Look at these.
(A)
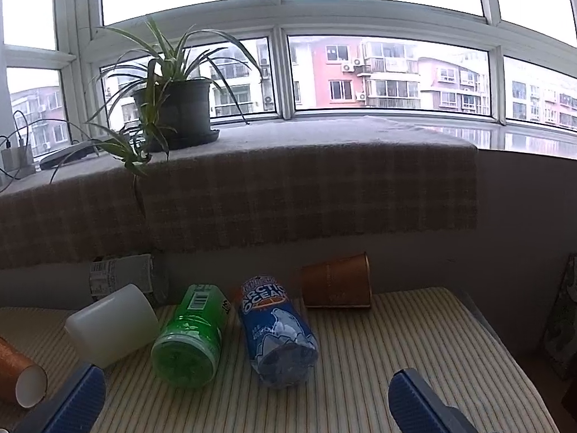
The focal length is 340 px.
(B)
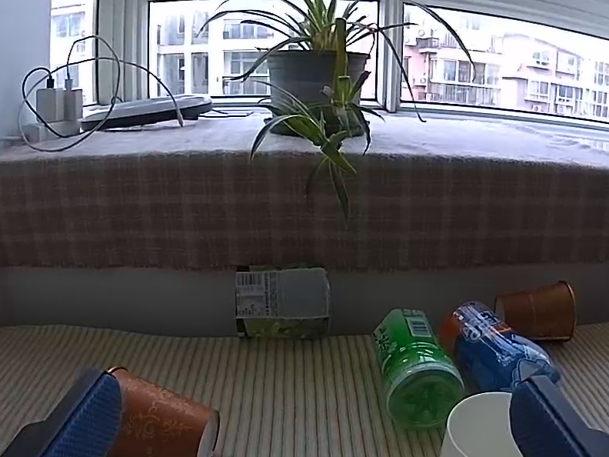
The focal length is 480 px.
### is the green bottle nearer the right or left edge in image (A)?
Left

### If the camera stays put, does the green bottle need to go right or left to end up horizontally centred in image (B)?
Left

